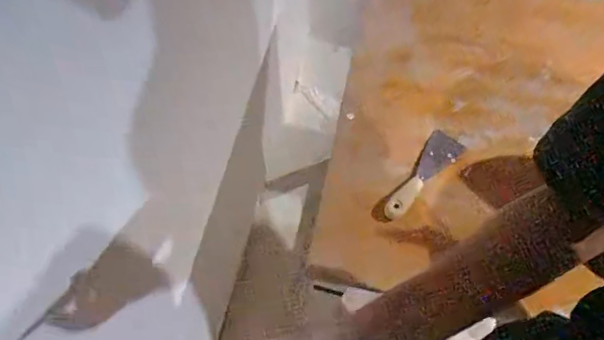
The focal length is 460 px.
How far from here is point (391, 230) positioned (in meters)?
0.71

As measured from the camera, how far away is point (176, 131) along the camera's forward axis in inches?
37.10

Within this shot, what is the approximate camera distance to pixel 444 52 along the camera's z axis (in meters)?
0.89

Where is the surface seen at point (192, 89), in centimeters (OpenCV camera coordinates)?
(-19.6, -14.3, 81.3)

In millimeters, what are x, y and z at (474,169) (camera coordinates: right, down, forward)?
(284, -2, 749)

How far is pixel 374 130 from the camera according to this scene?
3.398ft

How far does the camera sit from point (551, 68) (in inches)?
34.92

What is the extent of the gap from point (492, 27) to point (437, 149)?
35.8 centimetres

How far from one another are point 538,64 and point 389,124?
12.23 inches

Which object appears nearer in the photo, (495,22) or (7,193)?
(7,193)

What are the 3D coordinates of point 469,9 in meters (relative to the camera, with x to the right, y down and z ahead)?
(0.332, -0.318, 0.903)

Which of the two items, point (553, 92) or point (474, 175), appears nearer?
point (474, 175)

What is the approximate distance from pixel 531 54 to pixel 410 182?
42.1 centimetres

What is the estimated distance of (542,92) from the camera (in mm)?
878

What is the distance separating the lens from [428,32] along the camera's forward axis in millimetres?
938

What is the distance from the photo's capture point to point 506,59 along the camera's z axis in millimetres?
906

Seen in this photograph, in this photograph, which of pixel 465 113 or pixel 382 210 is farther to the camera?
pixel 465 113

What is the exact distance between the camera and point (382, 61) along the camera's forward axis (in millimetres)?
938

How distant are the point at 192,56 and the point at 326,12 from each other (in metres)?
0.44

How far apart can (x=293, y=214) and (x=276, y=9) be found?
2.954 feet

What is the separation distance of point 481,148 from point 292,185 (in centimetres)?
85.2
